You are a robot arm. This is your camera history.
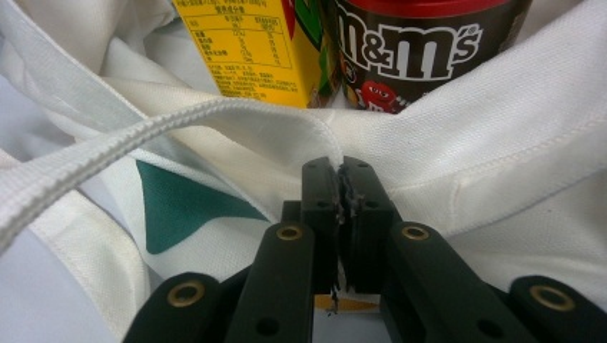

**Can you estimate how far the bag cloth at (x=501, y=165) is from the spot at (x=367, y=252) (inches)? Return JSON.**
{"estimate_in": 2.0}

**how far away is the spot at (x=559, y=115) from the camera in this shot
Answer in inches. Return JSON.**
{"estimate_in": 3.8}

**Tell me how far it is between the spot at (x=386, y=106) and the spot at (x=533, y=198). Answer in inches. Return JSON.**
{"estimate_in": 2.2}

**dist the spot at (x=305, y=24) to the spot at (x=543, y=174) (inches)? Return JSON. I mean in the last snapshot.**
{"estimate_in": 3.4}

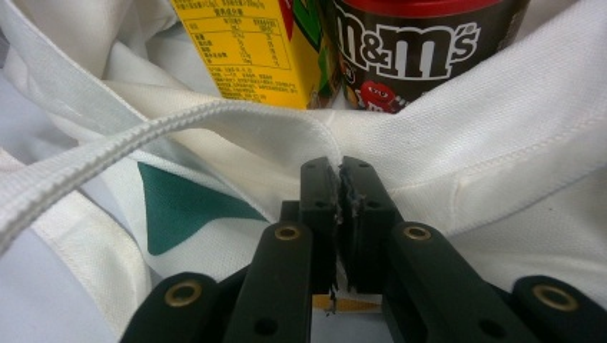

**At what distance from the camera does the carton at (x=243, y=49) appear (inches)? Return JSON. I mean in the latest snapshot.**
{"estimate_in": 4.3}

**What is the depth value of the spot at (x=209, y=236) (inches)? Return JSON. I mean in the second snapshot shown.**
{"estimate_in": 4.9}

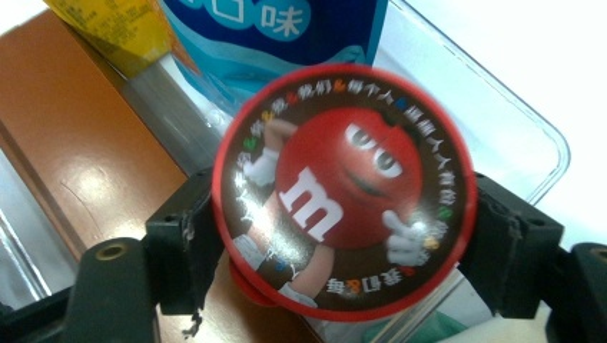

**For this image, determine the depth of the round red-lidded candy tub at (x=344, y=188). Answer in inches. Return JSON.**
{"estimate_in": 3.0}

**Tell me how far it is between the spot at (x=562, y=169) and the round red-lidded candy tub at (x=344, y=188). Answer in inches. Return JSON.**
{"estimate_in": 6.8}

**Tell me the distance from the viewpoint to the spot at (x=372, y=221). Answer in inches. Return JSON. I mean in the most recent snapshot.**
{"estimate_in": 2.9}

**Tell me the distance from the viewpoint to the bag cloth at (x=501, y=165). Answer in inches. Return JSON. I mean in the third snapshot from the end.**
{"estimate_in": 3.6}

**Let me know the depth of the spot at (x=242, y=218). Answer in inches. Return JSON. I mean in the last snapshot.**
{"estimate_in": 3.0}

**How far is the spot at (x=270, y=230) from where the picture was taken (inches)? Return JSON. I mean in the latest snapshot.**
{"estimate_in": 2.9}

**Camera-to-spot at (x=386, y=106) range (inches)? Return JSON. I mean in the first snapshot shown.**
{"estimate_in": 4.7}

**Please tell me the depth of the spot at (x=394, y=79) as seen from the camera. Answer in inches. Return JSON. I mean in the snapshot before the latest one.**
{"estimate_in": 4.2}

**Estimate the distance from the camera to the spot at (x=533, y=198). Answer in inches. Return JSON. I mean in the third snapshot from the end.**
{"estimate_in": 3.4}

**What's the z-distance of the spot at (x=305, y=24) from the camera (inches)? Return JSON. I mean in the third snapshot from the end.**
{"estimate_in": 4.3}

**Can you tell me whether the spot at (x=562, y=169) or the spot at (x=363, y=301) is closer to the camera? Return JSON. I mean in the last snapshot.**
{"estimate": "spot at (x=363, y=301)"}

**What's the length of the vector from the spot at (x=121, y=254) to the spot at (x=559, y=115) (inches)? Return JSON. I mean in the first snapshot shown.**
{"estimate_in": 6.5}

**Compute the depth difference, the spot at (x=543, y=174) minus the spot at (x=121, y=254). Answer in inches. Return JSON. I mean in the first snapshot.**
{"estimate_in": -1.6}

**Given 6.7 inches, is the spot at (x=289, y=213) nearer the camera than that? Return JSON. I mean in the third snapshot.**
{"estimate": true}

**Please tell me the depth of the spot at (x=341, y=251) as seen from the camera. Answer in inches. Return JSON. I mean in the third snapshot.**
{"estimate_in": 2.9}

